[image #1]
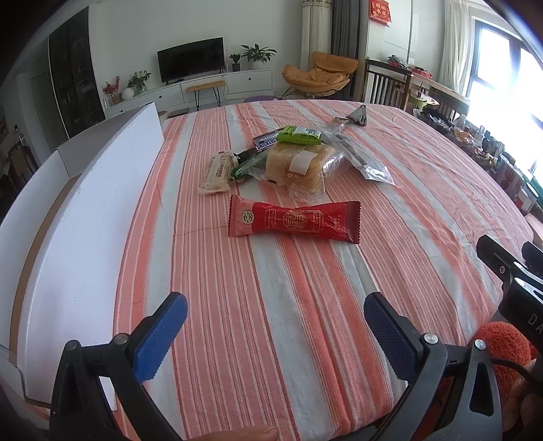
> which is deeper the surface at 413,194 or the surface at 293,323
The surface at 413,194
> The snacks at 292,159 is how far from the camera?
22.3 cm
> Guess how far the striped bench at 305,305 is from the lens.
16.3 cm
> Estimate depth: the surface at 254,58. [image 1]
199.0 cm
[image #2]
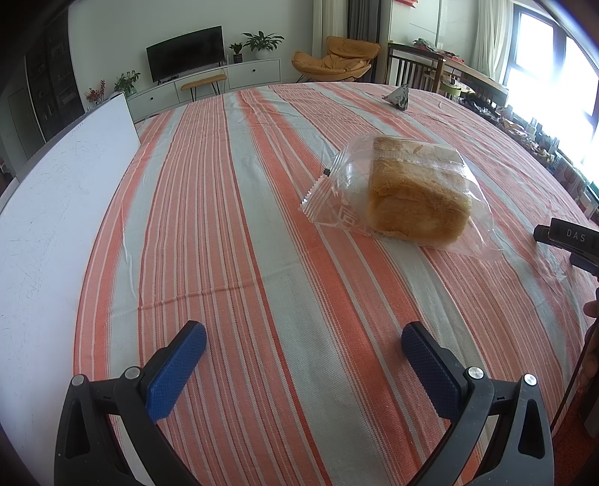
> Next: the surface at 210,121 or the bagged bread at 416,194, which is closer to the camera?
The bagged bread at 416,194
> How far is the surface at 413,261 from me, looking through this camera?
13.6 cm
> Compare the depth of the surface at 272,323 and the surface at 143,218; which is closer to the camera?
The surface at 272,323
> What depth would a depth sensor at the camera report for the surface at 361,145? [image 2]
14.4 cm
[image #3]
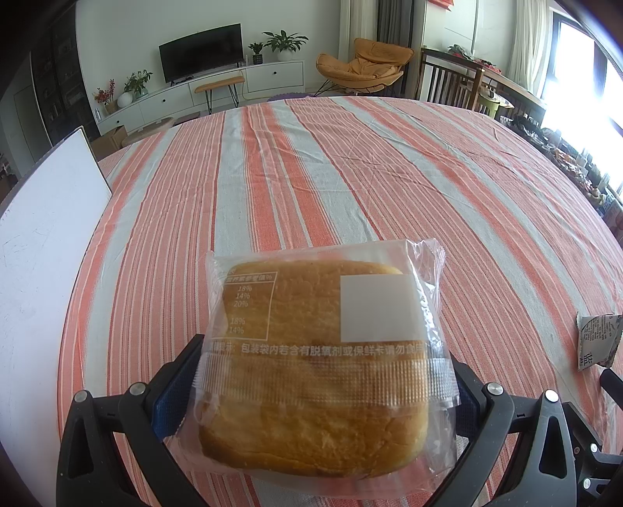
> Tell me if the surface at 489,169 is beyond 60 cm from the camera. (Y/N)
N
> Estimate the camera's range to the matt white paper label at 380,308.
7.5 cm
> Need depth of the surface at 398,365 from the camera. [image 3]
6.2 cm
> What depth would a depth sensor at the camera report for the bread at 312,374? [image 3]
6.4 cm
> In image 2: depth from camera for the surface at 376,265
13.4 cm
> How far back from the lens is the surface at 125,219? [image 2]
16.3 cm
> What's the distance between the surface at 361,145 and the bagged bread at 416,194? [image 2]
5.7 cm
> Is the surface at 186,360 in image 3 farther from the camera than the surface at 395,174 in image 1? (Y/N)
N
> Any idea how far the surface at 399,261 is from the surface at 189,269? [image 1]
21.1 cm
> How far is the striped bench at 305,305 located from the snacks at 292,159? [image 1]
15.3 cm
